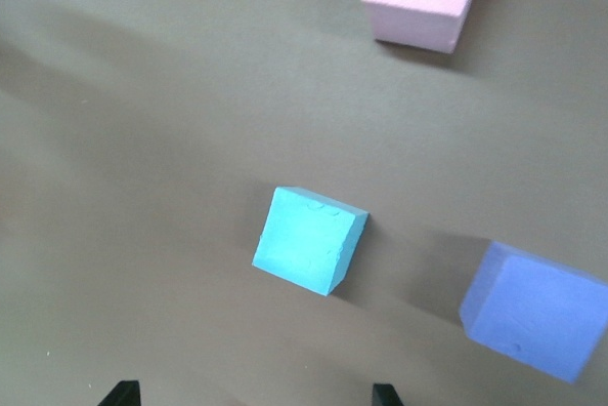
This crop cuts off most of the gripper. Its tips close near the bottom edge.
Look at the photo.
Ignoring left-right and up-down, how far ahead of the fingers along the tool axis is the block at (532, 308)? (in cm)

Roughly 6.9 centimeters.

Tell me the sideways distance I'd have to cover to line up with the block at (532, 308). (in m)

Right 0.157 meters.

